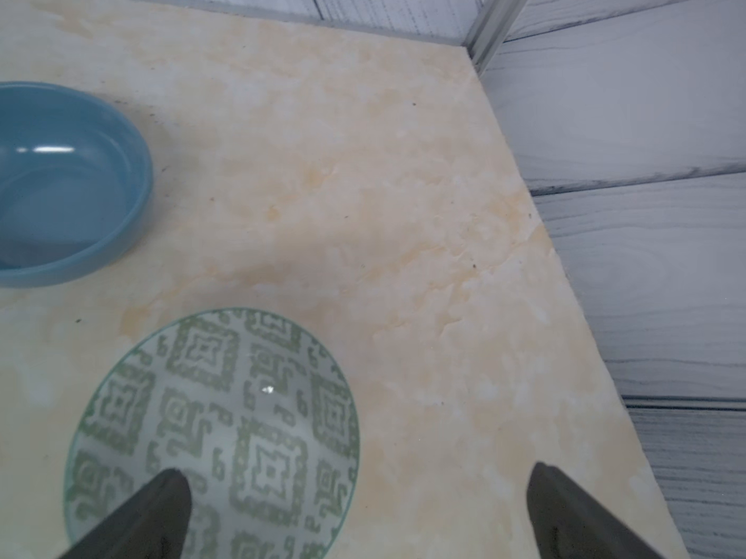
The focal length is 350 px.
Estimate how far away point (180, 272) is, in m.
0.226
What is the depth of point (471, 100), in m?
0.397
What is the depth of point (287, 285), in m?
0.243
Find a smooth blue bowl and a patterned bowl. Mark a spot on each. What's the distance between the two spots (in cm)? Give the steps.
Smooth blue bowl: at (10, 173), depth ≈ 21.4 cm
Patterned bowl: at (225, 401), depth ≈ 19.5 cm
Difference in the image plane ≈ 18.3 cm
Depth difference = 21.4 - 19.5 = 1.9 cm
Distance = sqrt(difference in the image plane^2 + depth difference^2) = sqrt(18.3^2 + 1.9^2) = 18.4 cm
